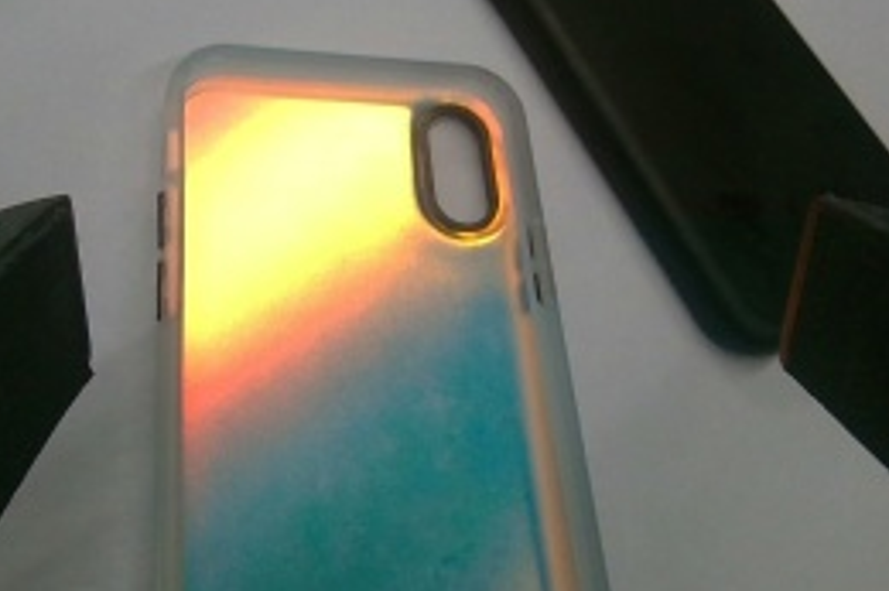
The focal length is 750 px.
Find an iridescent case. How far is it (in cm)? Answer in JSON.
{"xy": [377, 497], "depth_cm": 12.9}
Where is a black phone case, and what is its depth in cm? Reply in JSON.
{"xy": [726, 134], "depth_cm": 17.3}
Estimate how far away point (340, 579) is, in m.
0.12
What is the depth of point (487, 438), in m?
0.14
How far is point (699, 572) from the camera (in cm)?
14.0
